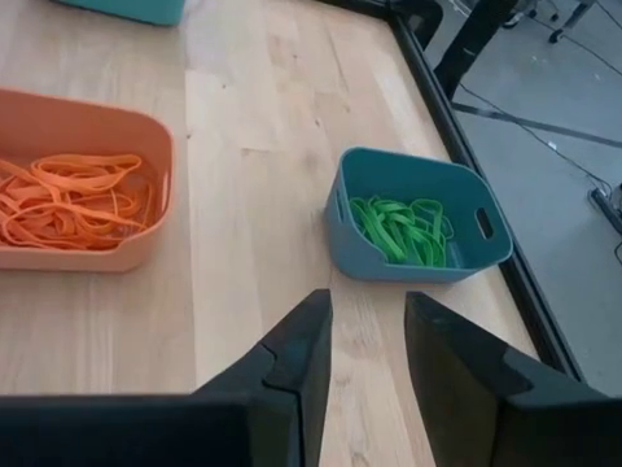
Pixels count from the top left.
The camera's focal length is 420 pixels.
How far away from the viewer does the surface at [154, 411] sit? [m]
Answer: 0.035
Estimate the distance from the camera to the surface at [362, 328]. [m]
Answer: 0.325
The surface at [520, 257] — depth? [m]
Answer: 0.406
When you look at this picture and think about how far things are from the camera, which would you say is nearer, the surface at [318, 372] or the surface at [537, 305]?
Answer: surface at [318, 372]
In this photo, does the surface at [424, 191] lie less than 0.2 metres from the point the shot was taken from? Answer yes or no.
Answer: No.
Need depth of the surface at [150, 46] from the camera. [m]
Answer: 0.422
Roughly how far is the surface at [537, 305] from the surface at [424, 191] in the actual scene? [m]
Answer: 0.148
